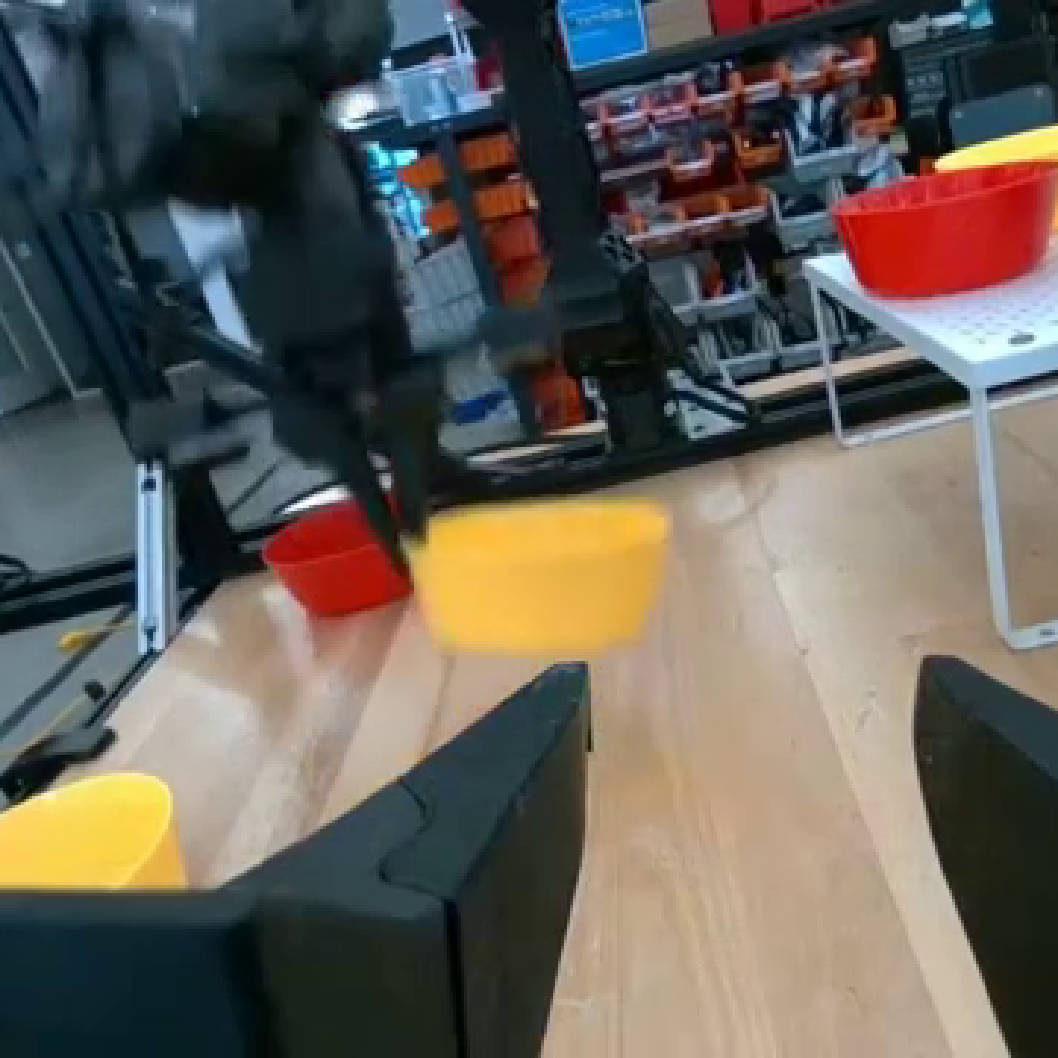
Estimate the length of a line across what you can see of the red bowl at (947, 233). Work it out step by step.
Actual size ≈ 10.1 cm
Edge pixels: (847, 251), (1052, 214)
Size in the image = √((1052 - 847)² + (251 - 214)²) = 208 px
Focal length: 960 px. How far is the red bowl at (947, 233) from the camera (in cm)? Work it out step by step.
Depth = focal length · actual size / size in the image = 960 · 10.1 / 208 = 46.6 cm
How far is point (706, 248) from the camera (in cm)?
218.1
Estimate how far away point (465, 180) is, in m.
2.606
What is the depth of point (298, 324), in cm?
36.2
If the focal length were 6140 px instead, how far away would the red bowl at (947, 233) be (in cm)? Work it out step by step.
Depth = focal length · actual size / size in the image = 6140 · 10.1 / 208 = 298.1 cm
